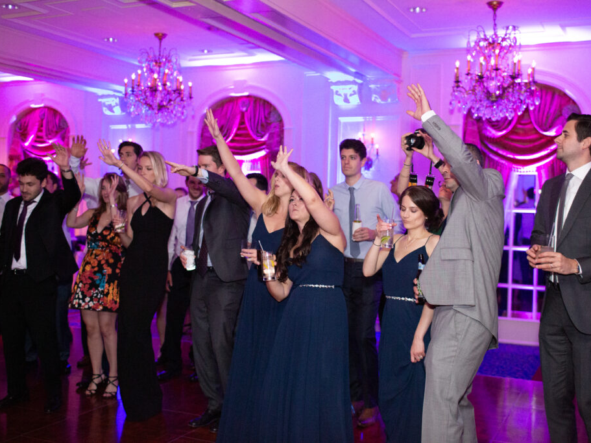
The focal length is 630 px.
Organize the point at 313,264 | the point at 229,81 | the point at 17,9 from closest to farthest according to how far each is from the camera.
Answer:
1. the point at 313,264
2. the point at 17,9
3. the point at 229,81

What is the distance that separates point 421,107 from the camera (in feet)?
9.18

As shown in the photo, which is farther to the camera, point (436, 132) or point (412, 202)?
point (412, 202)

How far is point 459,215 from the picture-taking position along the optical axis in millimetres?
2902

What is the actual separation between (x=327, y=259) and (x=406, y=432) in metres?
1.02

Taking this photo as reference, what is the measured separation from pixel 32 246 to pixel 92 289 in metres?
0.55

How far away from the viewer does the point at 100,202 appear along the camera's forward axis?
497cm

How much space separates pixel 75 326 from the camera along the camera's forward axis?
7.68 meters

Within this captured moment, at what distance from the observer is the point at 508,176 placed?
8.46 m

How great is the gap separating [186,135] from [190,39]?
1.89m

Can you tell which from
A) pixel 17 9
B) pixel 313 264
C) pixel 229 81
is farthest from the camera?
pixel 229 81

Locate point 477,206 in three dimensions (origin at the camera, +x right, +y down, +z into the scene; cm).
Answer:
(83, -7, 288)

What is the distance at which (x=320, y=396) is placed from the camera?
10.3ft

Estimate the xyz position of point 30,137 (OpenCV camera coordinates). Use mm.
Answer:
(-4918, -1567, 11653)

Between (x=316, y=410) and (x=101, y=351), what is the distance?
96.4 inches

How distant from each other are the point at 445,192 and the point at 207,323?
2039mm

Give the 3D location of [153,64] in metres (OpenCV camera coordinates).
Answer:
(-1.87, -2.07, 8.28)

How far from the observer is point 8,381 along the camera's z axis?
180 inches

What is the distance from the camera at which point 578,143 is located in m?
3.21

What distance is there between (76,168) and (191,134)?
5463 millimetres

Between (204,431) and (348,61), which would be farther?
(348,61)

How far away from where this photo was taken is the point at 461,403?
3006 millimetres
